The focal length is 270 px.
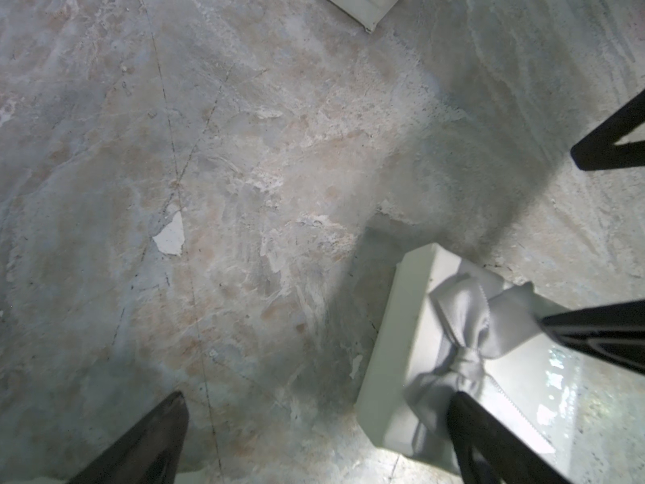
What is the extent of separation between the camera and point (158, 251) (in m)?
0.14

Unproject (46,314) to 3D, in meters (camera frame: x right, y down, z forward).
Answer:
(-0.130, 0.032, 0.125)

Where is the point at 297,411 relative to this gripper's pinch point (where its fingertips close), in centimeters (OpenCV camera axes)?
(-1.0, 2.3, 3.3)

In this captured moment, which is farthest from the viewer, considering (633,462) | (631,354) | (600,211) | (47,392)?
(600,211)

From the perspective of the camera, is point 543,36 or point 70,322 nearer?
point 70,322

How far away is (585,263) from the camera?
161mm

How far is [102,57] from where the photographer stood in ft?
0.52

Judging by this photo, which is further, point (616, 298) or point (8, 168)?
point (616, 298)

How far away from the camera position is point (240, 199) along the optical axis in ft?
0.48

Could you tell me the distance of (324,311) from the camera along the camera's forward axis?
13.9 centimetres

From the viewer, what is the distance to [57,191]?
13.8cm

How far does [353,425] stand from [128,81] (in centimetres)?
21.3

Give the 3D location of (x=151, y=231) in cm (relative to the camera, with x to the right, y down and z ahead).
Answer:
(-8.8, -0.5, 13.9)

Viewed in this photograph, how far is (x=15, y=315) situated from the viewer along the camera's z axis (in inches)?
4.85

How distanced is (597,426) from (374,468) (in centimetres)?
12.0

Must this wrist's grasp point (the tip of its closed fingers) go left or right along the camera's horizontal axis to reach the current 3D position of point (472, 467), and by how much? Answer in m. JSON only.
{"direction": "right", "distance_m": 0.047}

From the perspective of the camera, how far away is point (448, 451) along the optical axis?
94 mm

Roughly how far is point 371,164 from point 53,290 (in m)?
0.17

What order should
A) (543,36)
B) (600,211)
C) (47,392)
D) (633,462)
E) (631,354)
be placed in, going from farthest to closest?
1. (543,36)
2. (600,211)
3. (633,462)
4. (47,392)
5. (631,354)

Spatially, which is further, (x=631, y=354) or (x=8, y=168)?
(x=8, y=168)

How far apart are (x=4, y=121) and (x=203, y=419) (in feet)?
0.59

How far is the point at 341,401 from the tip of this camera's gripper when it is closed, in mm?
43

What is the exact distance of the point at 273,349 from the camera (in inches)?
5.20

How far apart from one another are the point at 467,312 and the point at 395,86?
0.449 ft

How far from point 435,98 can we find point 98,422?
0.24 metres

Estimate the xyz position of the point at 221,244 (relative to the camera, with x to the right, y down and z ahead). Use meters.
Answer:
(-0.053, 0.002, 0.141)

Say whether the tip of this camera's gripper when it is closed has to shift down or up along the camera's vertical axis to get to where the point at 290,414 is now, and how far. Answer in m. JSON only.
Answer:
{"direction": "down", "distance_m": 0.024}
